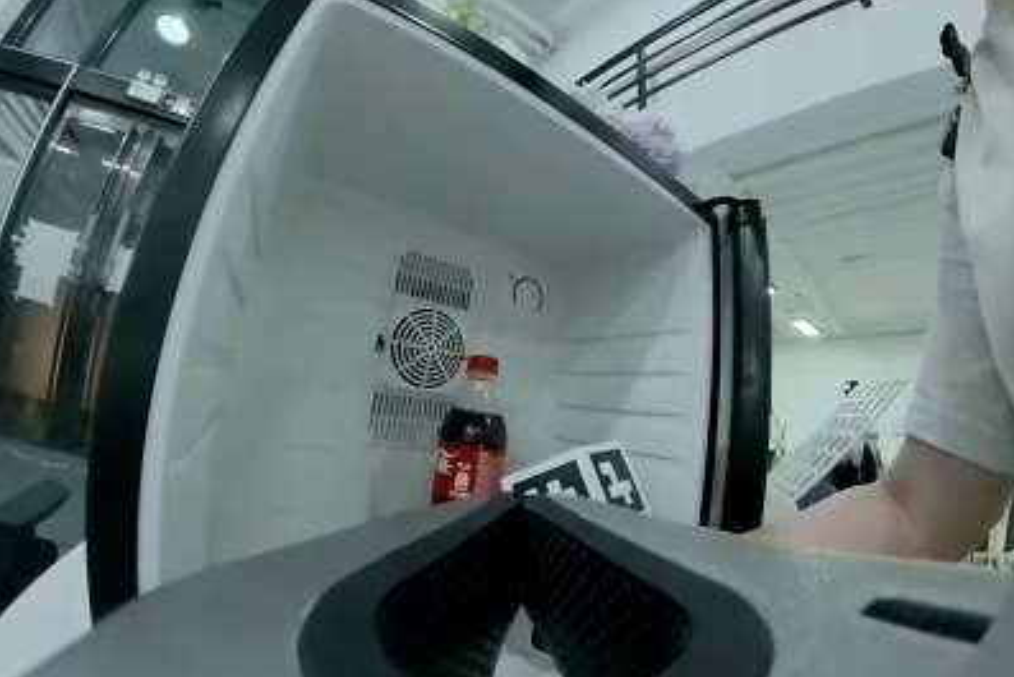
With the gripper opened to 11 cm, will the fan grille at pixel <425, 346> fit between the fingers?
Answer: yes
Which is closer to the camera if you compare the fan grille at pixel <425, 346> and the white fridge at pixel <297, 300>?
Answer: the white fridge
